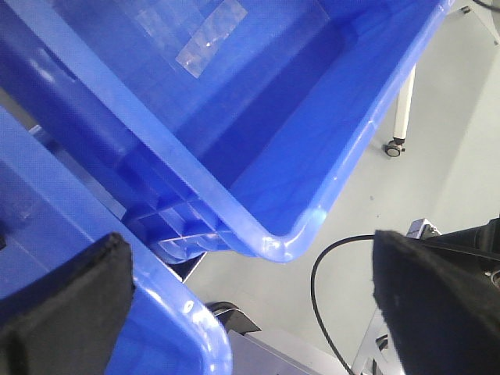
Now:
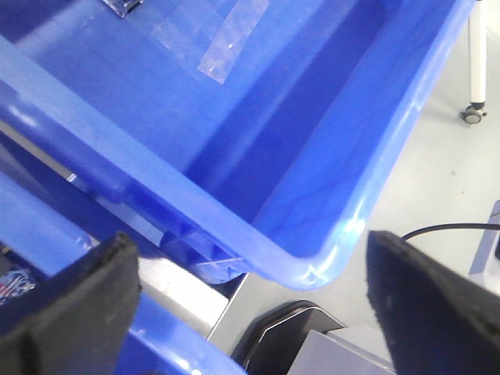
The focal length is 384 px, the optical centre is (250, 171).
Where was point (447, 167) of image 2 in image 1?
[367, 192]
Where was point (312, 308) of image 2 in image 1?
[234, 310]
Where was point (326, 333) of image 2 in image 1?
[244, 334]
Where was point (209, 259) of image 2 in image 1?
[180, 235]
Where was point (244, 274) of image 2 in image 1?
[200, 256]
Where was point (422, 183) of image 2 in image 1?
[344, 204]
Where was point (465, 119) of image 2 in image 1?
[387, 151]
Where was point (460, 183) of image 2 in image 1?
[376, 208]
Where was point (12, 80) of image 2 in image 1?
[45, 34]
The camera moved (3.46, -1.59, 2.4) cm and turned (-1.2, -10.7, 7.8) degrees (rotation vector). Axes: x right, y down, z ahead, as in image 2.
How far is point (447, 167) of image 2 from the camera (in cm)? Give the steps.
Match in image 1: (367, 192)
Lens distortion: small
Without the rotation = (367, 192) rotated by (1.2, 10.7, -7.8) degrees = (452, 163)
Shift in x = 452 - 447 = 5 px, too small to triangulate
Estimated depth ≈ 138.5 cm
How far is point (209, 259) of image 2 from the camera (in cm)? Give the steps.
Match in image 1: (180, 235)
Lens distortion: small
Without the rotation = (180, 235) rotated by (1.2, 10.7, -7.8) degrees = (261, 230)
Shift in x = 261 - 209 = 52 px
Pixels from centre = 261 - 250 = 11 px
Depth = (focal length × move right - pixels from centre × move ahead) / shift = (384 × 3.46 - 11 × 2.4) / 52 = (1328.64 - 26.4) / 52 = 1302.24 / 52 = 25.0 cm
